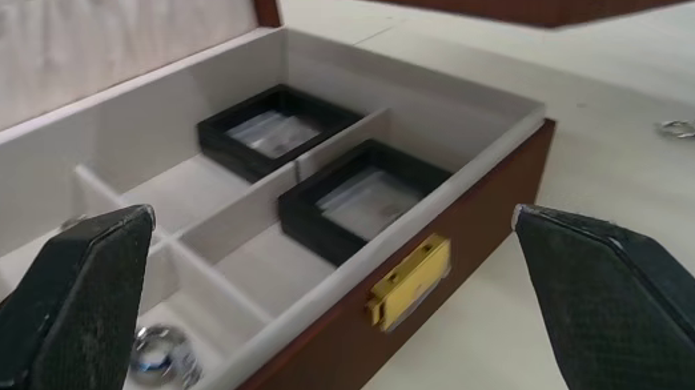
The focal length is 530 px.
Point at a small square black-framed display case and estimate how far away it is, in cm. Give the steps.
Pixel: (325, 117)
Edges: (212, 159), (326, 102)
Apparent size = √((326 - 212)² + (159 - 102)²) = 127 px
Actual size ≈ 7.5 cm
Distance from the camera = focal length × actual size / apparent size = 530 × 7.5 / 127 = 31.3 cm
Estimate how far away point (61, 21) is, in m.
0.260
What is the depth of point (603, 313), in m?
0.073
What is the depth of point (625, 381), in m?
0.069
